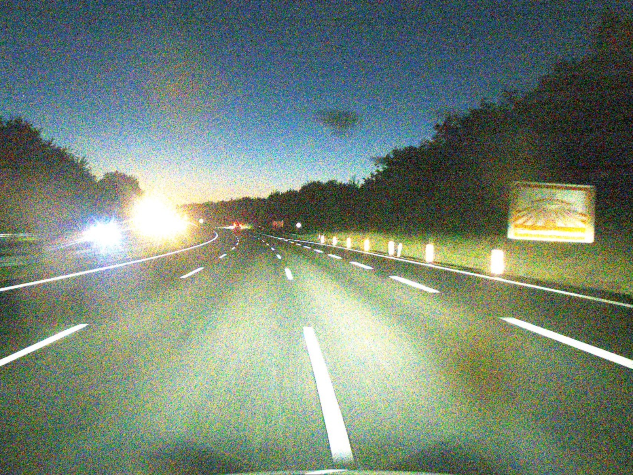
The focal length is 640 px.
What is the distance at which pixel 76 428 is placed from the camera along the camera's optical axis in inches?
200

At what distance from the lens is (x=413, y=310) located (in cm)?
1335

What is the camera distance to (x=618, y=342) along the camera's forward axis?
957cm

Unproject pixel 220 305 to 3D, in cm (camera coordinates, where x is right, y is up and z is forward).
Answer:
(-208, -141, 1386)

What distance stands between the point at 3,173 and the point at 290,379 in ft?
266

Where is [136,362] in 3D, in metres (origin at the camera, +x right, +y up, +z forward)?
(-2.14, -1.41, 7.58)

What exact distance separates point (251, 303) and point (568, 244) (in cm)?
2081

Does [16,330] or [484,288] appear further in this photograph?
[484,288]

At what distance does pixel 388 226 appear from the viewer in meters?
65.9

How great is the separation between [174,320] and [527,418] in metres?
7.31

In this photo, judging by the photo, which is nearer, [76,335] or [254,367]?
[254,367]

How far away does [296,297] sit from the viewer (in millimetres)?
15769

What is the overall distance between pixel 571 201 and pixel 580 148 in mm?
4897

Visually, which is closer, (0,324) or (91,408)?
(91,408)

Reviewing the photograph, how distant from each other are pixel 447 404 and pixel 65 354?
4844 mm

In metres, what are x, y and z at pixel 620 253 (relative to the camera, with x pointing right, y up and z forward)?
(11.63, -0.60, 24.52)

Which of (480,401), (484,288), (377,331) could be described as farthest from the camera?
(484,288)

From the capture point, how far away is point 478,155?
5289 cm

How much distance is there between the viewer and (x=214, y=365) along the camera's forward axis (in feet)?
24.7

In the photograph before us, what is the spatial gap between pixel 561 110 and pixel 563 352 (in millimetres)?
27070

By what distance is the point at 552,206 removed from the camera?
91.7 ft

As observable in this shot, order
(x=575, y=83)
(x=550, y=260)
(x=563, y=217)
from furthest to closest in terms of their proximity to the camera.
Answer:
(x=575, y=83) → (x=550, y=260) → (x=563, y=217)

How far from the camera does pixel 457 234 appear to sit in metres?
43.1
